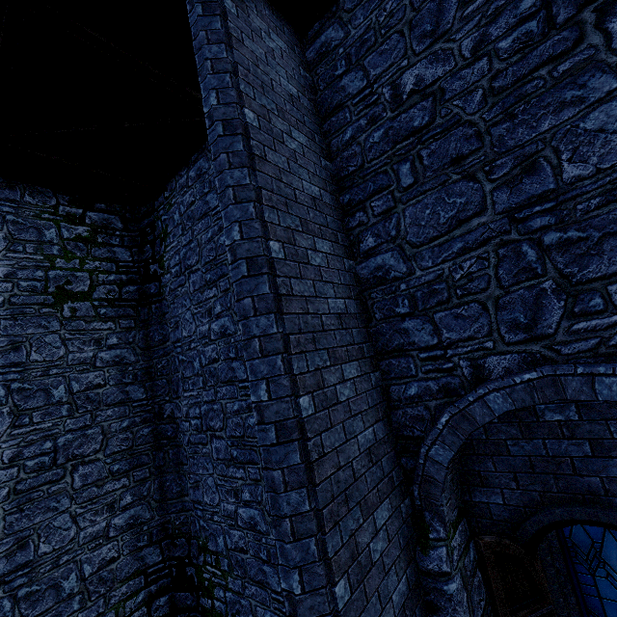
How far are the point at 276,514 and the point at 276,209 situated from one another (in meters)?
2.81

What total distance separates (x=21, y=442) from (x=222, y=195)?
630cm

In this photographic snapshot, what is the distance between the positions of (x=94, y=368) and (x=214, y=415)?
3034 mm

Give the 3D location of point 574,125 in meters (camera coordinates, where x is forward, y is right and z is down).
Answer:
(2.79, 2.41, -1.66)

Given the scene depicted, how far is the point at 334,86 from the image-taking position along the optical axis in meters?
4.46

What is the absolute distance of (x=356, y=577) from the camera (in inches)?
106

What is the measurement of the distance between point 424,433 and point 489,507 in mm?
1305

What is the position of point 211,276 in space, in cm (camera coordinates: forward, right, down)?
(638, -200, -67)

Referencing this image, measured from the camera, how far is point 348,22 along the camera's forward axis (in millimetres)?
4320

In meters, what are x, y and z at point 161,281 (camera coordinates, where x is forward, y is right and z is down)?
(7.78, -3.71, -0.69)

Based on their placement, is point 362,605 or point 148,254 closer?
point 362,605

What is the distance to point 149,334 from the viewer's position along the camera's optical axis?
25.5 feet

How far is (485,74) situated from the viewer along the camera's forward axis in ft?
10.6

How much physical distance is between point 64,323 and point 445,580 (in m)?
7.97

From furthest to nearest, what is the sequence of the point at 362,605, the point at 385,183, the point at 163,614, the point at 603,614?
the point at 163,614
the point at 603,614
the point at 385,183
the point at 362,605

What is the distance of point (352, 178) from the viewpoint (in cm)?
425

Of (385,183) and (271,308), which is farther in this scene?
(385,183)

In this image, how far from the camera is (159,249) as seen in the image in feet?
25.8

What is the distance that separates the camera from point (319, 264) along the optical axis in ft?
11.6

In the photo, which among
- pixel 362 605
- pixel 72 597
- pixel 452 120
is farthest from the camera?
pixel 72 597

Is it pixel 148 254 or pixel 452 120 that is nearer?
pixel 452 120

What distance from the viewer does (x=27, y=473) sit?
223 inches

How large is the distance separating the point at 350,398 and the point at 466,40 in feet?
13.5
